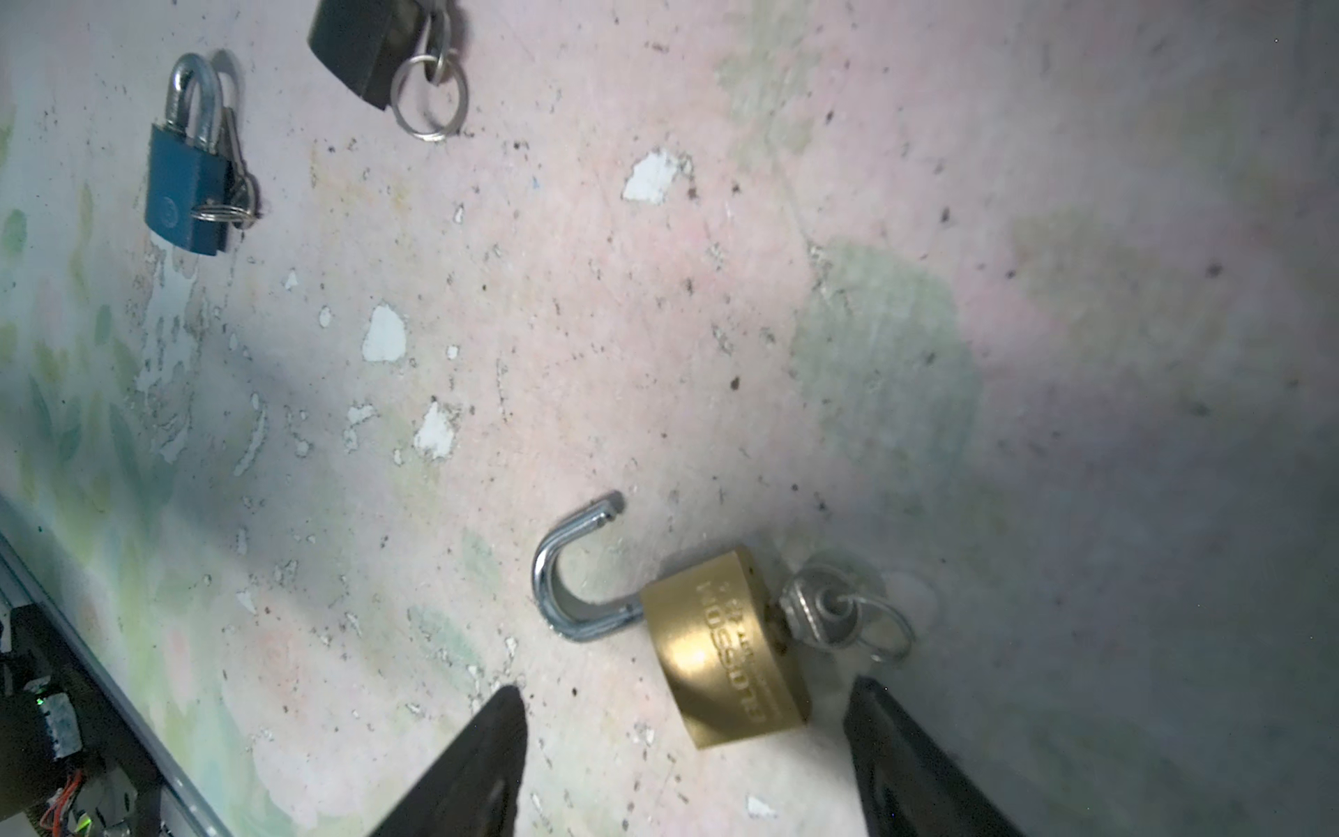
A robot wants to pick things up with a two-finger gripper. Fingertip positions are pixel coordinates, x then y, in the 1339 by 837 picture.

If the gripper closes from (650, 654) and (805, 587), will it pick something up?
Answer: Yes

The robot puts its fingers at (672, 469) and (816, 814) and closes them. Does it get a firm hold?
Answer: Yes

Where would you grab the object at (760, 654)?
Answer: [[642, 665], [833, 609]]

